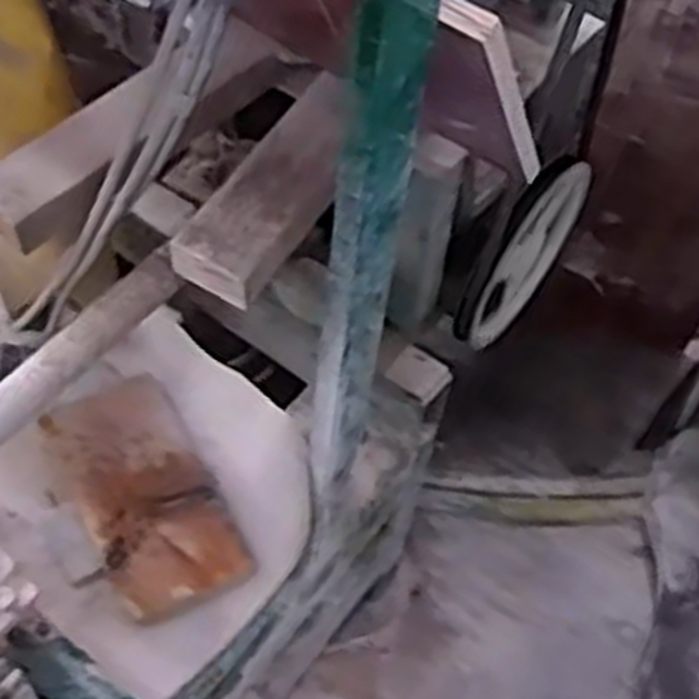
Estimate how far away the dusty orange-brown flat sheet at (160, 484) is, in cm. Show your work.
Edge pixels: (82, 396), (182, 609)
Actual size: about 22.6 cm
Size in the image = sqrt((182 - 82)^2 + (609 - 396)^2) = 235 px
Focal length: about 1090 px
Distance from the camera = focal length * actual size / size in the image = 1090 * 22.6 / 235 = 104.8 cm
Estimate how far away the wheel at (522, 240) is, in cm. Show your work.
Edge pixels: (584, 161), (463, 342)
Actual size: about 21.9 cm
Size in the image = sqrt((584 - 463)^2 + (342 - 161)^2) = 218 px
Distance from the camera = focal length * actual size / size in the image = 1090 * 21.9 / 218 = 109.5 cm
